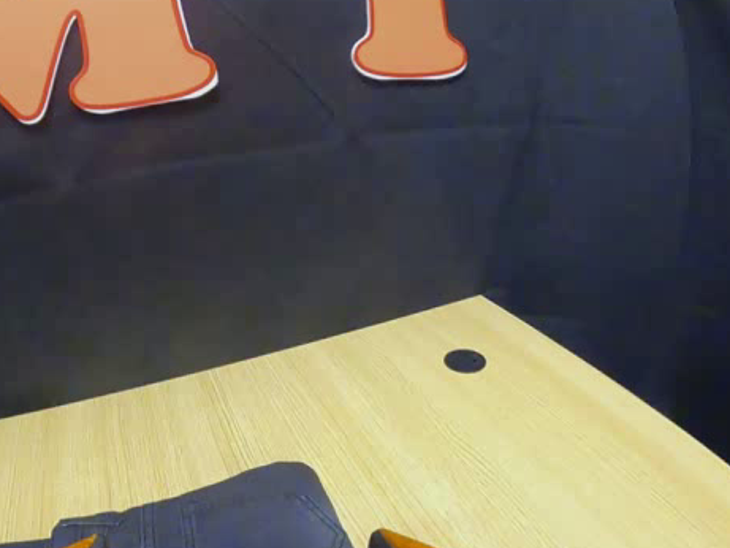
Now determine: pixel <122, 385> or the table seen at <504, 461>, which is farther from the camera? Pixel <122, 385>, I'd say.
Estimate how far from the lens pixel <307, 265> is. Approximately 65.5 centimeters.
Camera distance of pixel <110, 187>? About 49.5 centimeters.
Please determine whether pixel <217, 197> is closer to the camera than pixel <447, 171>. yep
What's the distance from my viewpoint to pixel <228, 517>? It's 36.1 centimeters away.
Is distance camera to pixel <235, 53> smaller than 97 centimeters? yep
